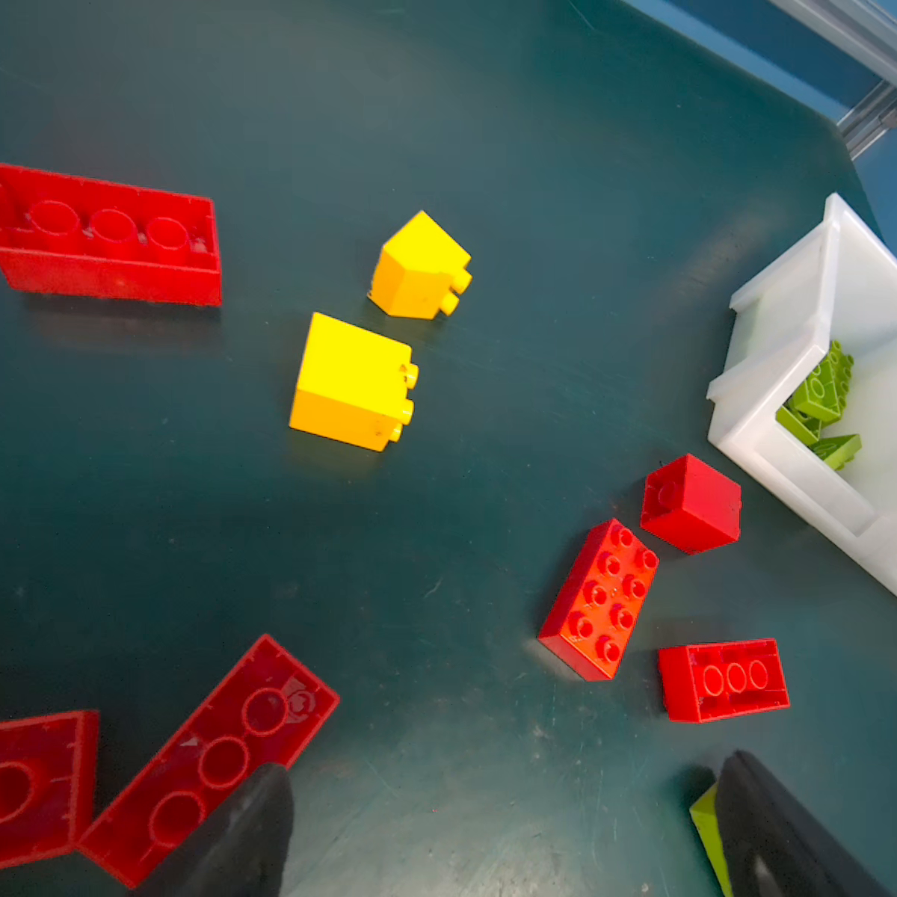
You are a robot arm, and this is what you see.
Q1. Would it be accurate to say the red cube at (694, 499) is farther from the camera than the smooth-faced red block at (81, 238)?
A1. yes

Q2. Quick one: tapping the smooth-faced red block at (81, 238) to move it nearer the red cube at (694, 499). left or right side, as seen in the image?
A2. left

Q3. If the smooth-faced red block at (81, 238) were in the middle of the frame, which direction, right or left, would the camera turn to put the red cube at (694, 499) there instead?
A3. right

